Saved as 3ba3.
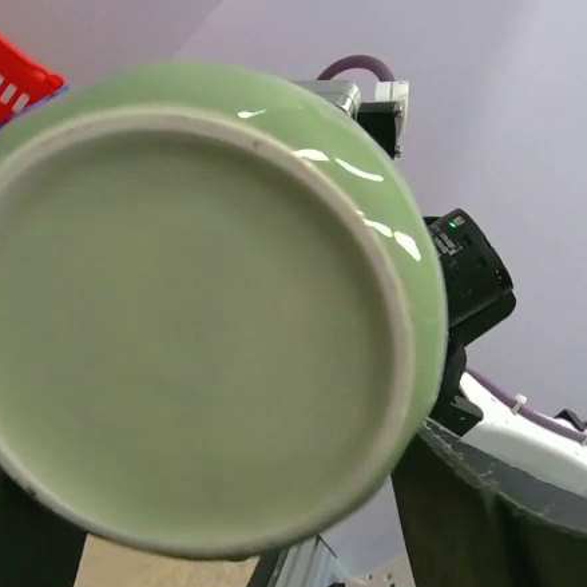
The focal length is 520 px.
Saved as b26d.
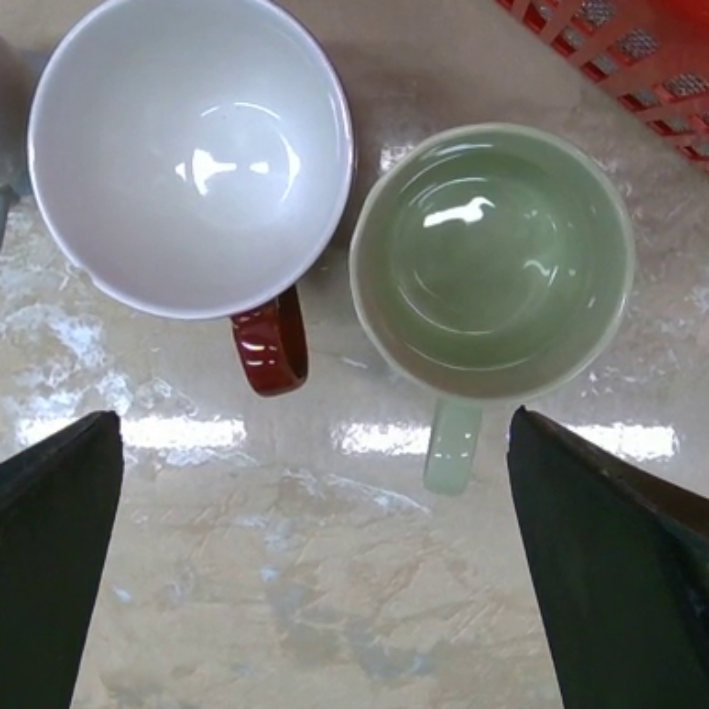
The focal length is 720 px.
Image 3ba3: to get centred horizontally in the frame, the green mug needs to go right.
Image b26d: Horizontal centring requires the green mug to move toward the left.
